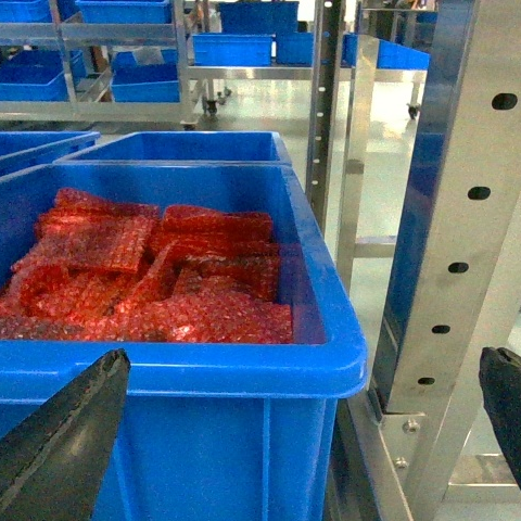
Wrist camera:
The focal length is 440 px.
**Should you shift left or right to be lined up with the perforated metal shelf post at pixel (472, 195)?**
right

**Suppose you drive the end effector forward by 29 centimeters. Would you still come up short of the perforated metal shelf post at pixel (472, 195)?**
nope

